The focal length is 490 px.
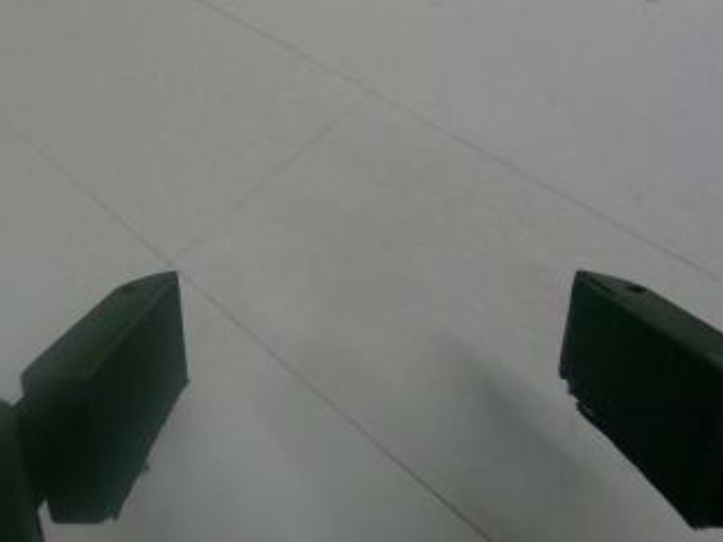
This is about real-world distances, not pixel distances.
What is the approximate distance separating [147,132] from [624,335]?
0.155 meters

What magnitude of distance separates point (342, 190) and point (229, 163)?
0.129ft

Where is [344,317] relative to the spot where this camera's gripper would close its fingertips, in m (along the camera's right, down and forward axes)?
(-0.006, 0.006, 0.022)

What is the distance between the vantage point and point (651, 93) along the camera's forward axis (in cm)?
18.0

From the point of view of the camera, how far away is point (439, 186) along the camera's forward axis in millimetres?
157

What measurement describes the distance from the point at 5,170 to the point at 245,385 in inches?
4.50

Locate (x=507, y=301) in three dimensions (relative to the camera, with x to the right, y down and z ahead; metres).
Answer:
(0.040, 0.008, 0.138)

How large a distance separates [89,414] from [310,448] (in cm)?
6.7

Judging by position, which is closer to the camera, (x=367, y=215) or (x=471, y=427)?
(x=471, y=427)

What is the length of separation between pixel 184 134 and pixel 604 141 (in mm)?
142

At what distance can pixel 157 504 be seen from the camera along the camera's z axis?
110 mm

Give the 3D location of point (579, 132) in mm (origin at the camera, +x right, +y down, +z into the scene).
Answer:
(73, -47, 170)

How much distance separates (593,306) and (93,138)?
0.162m

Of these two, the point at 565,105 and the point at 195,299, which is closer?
the point at 195,299

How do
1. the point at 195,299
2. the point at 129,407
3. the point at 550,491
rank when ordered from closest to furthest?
the point at 129,407
the point at 550,491
the point at 195,299

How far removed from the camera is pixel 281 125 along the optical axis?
0.554 ft

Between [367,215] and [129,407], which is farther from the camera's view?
[367,215]

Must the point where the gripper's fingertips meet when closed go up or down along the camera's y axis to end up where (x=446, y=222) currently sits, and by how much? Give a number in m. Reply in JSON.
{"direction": "up", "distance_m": 0.021}

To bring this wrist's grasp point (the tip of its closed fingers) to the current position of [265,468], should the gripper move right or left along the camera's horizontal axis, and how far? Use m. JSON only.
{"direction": "left", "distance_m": 0.024}

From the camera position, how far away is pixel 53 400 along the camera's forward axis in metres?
0.059

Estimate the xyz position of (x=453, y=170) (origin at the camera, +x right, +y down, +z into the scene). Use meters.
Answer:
(0.029, -0.032, 0.161)

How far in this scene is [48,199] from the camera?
151 mm

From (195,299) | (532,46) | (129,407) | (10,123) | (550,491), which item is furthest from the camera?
(532,46)

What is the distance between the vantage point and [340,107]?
174 mm

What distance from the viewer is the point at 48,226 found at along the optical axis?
14.6 cm

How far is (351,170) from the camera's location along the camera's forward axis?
16.0 cm

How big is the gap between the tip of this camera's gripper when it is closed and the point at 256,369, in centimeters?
3.7
